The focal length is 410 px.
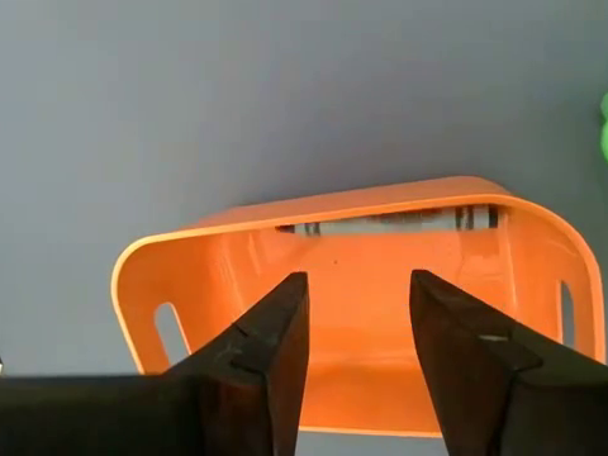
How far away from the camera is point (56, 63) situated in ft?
0.624

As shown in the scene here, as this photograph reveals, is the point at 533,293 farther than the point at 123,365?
No

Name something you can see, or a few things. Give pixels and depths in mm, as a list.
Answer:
- orange tray (357, 274): 182 mm

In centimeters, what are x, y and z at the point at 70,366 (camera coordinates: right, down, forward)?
(-15.0, 8.9, 27.1)

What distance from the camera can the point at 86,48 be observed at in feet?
0.599

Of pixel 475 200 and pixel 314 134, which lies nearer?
pixel 475 200

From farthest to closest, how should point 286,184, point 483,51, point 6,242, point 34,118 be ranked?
1. point 6,242
2. point 34,118
3. point 286,184
4. point 483,51

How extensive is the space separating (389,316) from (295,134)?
3.50 inches

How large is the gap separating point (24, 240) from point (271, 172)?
0.529 ft

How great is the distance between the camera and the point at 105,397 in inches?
1.41

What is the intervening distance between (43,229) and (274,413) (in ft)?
0.716

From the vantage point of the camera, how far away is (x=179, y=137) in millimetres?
185

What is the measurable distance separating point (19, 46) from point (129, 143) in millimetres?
66

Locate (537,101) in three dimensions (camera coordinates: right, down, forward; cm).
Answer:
(8.0, -4.3, 13.7)

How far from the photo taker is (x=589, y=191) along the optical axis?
14.2 centimetres

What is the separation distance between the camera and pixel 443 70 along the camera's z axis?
143 mm

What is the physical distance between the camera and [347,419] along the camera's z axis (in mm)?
174

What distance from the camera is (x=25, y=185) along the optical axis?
22.5 cm
